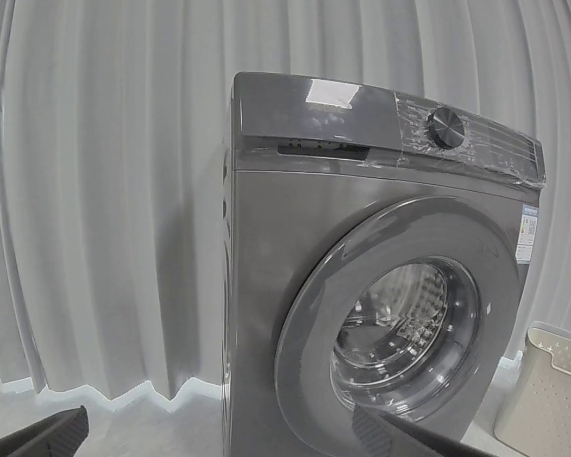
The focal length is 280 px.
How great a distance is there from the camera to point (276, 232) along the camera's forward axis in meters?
0.363

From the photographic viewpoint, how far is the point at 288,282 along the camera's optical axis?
37.8 centimetres

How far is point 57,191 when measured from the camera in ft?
2.052

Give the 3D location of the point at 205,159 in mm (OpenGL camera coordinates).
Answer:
(-215, 196, -763)

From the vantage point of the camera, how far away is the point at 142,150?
25.29 inches

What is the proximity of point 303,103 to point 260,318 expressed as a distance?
284mm

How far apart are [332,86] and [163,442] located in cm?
91.4

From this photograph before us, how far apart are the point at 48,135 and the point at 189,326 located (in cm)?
72.1

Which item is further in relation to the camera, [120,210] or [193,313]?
[193,313]

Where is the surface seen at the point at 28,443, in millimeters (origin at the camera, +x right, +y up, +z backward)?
(-64, -55, -40)

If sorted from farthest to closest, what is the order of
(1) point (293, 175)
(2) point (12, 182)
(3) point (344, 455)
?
(2) point (12, 182) > (3) point (344, 455) > (1) point (293, 175)

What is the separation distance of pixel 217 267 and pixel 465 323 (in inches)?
24.78

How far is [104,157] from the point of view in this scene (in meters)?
0.634

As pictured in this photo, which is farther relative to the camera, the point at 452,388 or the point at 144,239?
the point at 144,239

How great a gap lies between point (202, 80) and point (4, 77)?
59.2cm

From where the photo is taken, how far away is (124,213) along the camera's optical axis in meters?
0.678

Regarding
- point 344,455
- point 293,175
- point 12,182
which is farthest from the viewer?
point 12,182

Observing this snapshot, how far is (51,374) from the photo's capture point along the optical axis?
644 mm

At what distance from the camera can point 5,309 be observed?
598mm

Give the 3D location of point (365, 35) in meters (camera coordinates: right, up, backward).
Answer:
(0.265, 0.581, -0.791)

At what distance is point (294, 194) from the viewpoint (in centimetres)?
36.0

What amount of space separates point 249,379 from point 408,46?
101.3 centimetres

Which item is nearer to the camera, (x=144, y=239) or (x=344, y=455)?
(x=344, y=455)
